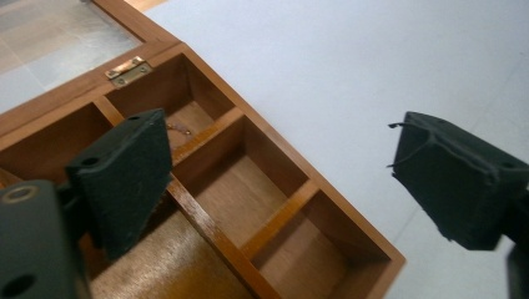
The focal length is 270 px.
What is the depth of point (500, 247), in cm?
21.1
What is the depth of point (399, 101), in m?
0.258
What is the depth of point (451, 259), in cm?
20.0
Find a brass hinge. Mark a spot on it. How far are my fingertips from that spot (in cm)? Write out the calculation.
Where the fingertips would meet: pixel (276, 137), depth ≈ 10.8 cm
Brass hinge: pixel (135, 69), depth ≈ 17.2 cm
Ahead = object depth − fingertip depth = 17.2 − 10.8 = 6.4 cm
Right of the fingertips ≈ -8.7 cm
Down from the fingertips ≈ -4.7 cm
Total distance = √(ahead² + right² + down²) = √(6.4² + (-8.7)² + (-4.7)²) = 11.8 cm
